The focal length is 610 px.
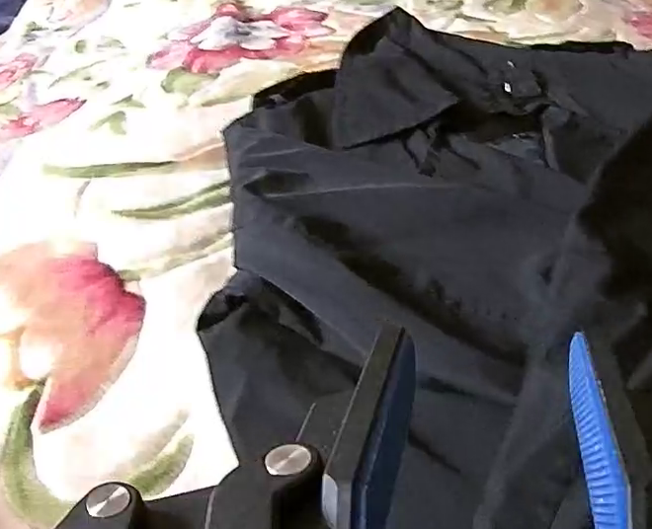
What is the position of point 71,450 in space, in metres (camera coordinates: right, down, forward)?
(-0.128, 0.090, 0.269)

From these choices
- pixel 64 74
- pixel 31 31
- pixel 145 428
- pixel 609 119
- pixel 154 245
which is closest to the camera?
pixel 145 428

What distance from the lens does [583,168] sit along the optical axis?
0.395 meters

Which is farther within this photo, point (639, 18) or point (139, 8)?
point (139, 8)

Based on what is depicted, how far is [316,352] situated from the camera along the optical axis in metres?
0.288

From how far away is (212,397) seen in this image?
11.40 inches

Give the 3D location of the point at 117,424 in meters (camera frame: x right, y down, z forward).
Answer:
(-0.105, 0.078, 0.279)

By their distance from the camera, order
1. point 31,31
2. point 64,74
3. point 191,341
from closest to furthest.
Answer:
1. point 191,341
2. point 64,74
3. point 31,31

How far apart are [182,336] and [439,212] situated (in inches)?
6.53

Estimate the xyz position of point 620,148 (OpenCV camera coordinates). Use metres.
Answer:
(0.187, -0.073, 0.350)

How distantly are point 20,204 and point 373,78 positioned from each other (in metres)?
0.301

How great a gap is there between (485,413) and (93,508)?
204 mm

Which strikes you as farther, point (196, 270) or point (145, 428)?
point (196, 270)

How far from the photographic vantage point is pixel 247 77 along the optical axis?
549 mm

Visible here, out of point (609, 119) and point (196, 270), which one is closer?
point (196, 270)

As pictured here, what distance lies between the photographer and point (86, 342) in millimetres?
320

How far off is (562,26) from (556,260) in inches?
16.03

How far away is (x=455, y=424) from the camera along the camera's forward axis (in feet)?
0.818

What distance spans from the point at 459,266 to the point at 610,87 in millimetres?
269

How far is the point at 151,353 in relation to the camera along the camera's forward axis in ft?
1.026

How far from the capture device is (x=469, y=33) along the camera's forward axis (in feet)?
1.986

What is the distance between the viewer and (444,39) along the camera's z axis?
21.03 inches

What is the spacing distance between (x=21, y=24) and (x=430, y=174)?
27.27 inches
